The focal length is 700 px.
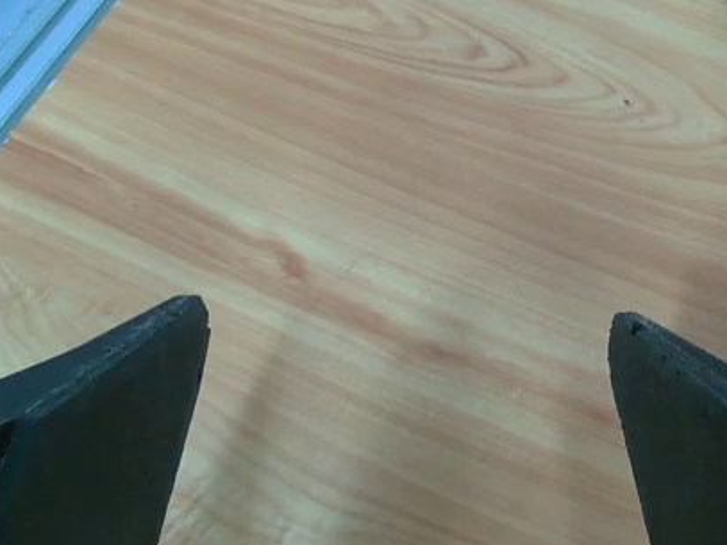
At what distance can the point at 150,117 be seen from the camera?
256 millimetres

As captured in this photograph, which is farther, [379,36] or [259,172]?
[379,36]

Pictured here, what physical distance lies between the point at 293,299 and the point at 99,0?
0.171 meters

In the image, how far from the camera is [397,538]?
203 millimetres

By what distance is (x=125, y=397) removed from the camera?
0.114 meters

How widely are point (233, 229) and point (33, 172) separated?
0.243ft

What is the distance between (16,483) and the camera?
84 mm

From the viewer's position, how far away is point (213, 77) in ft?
0.864

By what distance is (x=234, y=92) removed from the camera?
0.856 ft

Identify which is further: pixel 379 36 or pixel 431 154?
pixel 379 36

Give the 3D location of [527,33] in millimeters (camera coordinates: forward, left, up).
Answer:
(274, -67, 97)

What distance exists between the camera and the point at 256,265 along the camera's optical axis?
23.5 cm

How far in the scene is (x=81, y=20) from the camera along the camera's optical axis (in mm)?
300

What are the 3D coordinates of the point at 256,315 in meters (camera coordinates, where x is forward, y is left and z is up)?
(0.228, 0.034, -0.013)

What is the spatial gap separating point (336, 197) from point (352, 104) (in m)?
0.040

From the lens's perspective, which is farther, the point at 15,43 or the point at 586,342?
the point at 15,43

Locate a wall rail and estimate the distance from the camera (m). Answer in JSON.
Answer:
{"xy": [22, 68], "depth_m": 0.305}

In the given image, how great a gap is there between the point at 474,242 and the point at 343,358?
60 millimetres
